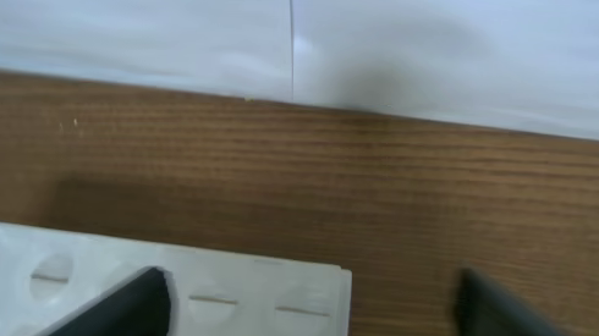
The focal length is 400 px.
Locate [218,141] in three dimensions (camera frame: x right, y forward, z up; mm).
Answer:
(-55, 275, 18)

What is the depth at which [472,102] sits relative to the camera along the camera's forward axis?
0.262 metres

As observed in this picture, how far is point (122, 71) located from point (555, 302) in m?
0.318

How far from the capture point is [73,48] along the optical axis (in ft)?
0.920

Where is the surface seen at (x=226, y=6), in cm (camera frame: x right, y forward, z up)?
(-4.1, 22.7, 9.1)

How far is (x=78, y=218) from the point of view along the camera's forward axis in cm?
24.8

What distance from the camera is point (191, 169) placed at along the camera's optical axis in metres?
0.264

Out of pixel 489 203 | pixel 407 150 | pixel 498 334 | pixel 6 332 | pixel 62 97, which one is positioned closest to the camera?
pixel 498 334

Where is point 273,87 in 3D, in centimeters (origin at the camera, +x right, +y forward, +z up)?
(-1.8, 27.9, 5.6)

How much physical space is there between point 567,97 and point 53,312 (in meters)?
0.290

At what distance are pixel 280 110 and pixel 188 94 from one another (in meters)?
0.069

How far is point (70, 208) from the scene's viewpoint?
251 millimetres

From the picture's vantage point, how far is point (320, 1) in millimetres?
214

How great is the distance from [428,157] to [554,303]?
0.112 m

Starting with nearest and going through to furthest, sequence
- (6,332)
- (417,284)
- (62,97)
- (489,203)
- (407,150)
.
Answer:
(6,332), (417,284), (489,203), (407,150), (62,97)

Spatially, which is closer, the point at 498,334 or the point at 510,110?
the point at 498,334

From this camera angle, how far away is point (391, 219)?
245mm

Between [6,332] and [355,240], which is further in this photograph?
[355,240]

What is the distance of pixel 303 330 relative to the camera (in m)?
0.129

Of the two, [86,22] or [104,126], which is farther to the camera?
[104,126]

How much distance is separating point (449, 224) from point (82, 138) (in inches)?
9.80

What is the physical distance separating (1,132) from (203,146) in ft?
0.463

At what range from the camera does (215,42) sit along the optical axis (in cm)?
25.1
